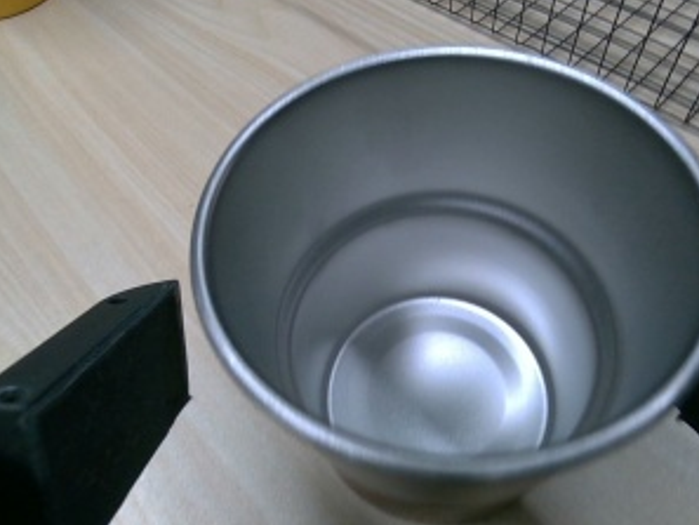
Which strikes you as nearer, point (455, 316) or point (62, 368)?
point (62, 368)

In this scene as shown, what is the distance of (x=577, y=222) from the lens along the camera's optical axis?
106 mm

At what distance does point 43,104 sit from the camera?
0.24 m

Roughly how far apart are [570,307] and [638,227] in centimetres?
3.2

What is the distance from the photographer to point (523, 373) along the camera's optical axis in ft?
0.44

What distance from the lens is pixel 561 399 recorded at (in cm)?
12.3

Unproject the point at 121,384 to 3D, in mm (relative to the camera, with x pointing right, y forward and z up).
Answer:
(-31, 72, -17)

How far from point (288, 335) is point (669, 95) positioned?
0.18 m

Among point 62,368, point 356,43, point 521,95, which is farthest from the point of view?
point 356,43

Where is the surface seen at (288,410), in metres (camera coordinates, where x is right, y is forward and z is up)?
(-0.007, 0.061, -0.018)

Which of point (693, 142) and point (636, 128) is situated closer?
point (636, 128)

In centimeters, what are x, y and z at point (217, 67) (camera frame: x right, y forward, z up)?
(-6.2, 24.3, 9.2)

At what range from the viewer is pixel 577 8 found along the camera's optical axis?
0.24 m

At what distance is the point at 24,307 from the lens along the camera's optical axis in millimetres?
179

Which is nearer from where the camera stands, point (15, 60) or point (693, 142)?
point (693, 142)

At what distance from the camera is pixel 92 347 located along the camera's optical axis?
0.07 m

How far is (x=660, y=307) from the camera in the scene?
0.273ft

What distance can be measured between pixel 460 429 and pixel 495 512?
0.071ft

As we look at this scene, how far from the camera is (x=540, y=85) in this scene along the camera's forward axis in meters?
0.09

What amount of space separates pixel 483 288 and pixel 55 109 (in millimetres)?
212

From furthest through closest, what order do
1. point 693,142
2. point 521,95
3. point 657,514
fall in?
point 693,142, point 657,514, point 521,95

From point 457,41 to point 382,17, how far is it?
0.138 feet

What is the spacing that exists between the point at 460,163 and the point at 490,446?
0.07m
